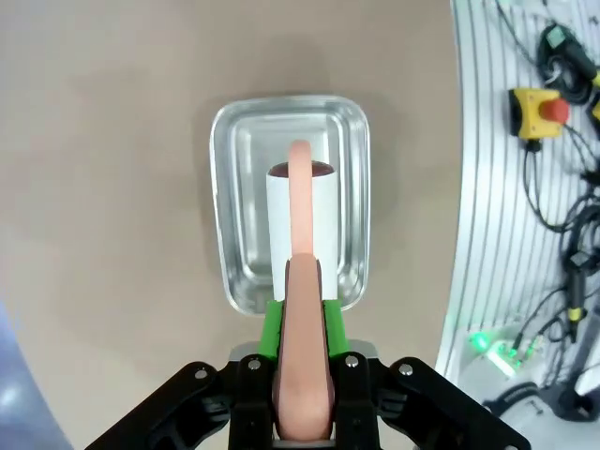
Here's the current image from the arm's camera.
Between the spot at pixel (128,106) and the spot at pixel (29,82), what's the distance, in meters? It's about 0.144m.
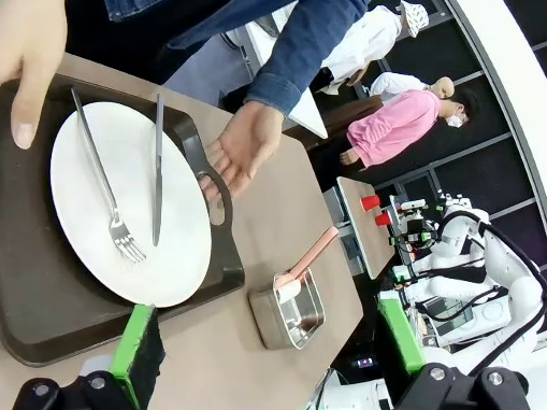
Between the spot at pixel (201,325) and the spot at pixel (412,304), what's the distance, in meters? It's about 1.844m.
